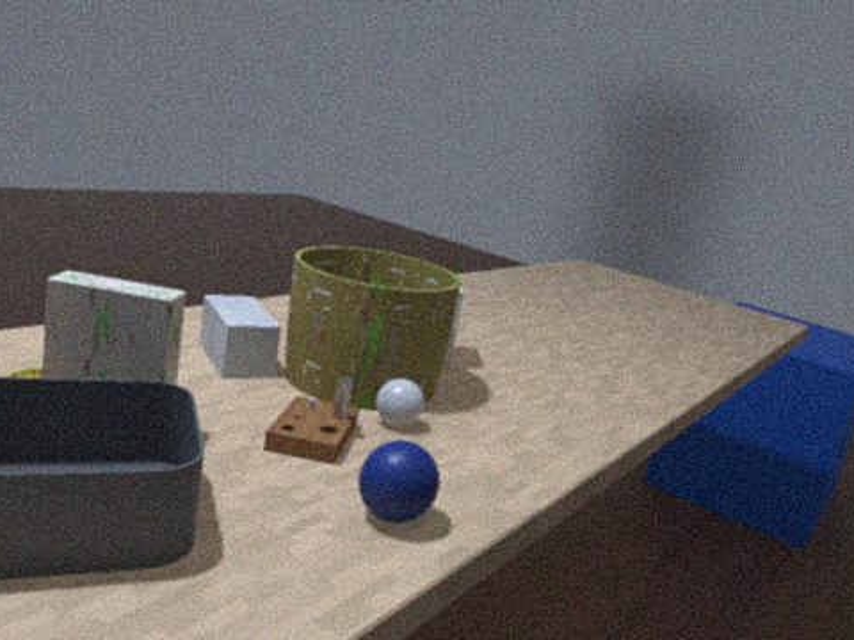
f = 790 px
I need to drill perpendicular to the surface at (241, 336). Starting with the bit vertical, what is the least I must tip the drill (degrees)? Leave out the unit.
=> 90
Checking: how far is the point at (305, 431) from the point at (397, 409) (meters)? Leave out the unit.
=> 0.091
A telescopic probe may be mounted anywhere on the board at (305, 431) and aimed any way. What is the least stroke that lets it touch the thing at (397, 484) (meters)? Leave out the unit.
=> 0.056
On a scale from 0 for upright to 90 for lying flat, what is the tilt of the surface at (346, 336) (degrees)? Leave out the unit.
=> 2
